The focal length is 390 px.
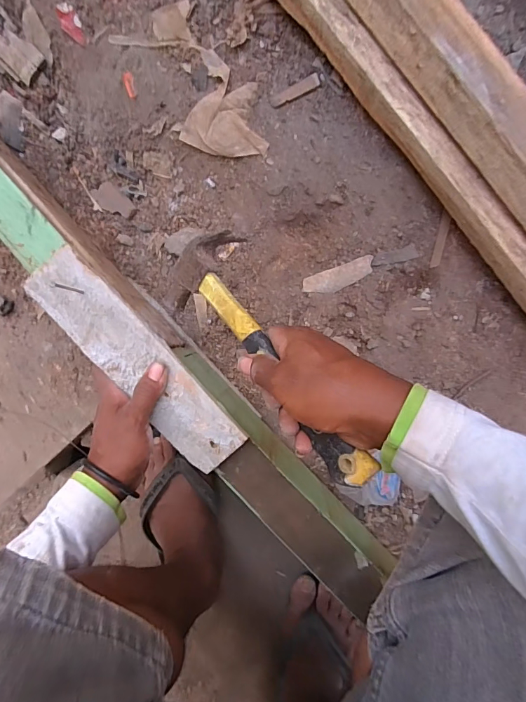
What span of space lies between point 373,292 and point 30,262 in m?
0.395

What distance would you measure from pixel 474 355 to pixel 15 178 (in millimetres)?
563

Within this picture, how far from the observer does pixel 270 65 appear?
1.464ft

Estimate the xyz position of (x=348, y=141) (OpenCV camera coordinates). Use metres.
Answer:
(0.099, -0.242, 0.452)

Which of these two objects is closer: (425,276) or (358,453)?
(358,453)

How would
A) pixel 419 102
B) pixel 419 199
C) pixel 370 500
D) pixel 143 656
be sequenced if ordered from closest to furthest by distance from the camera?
pixel 143 656 → pixel 419 102 → pixel 419 199 → pixel 370 500

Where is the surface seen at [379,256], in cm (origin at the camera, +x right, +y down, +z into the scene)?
(14.5, -11.7, 48.5)

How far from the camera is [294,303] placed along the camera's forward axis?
512 mm

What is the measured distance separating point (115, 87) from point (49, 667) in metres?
0.575

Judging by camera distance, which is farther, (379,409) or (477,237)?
(477,237)

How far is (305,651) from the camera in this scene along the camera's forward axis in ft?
1.788

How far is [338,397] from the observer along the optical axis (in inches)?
9.79

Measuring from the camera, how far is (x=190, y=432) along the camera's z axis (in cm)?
39.4

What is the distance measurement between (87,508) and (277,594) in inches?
14.22

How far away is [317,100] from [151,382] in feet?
1.202

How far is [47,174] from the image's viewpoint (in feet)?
1.750

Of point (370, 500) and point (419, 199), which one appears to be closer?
point (419, 199)

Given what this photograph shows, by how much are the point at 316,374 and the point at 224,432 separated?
0.545 feet

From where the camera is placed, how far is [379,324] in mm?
501

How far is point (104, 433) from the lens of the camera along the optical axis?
36.0cm

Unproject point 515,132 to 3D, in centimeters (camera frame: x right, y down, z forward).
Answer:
(22.2, -19.2, 34.5)

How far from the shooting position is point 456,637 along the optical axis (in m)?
0.244

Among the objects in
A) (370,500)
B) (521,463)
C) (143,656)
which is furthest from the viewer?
(370,500)
